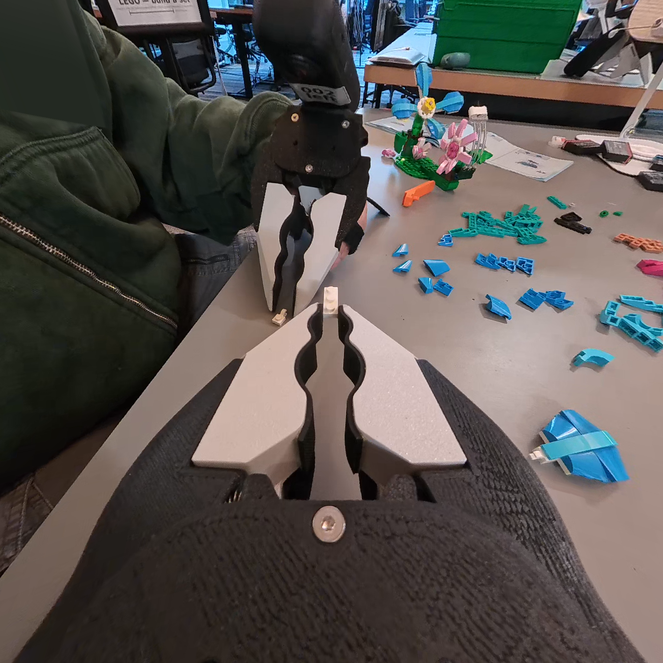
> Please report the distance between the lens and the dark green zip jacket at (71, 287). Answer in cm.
~21.6 cm
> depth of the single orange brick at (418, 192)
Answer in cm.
~37.3 cm
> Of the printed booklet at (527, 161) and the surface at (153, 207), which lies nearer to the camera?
the surface at (153, 207)
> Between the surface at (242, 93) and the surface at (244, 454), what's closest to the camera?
the surface at (244, 454)
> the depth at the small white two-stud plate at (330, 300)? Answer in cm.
~15.1 cm
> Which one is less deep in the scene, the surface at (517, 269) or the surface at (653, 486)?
the surface at (653, 486)
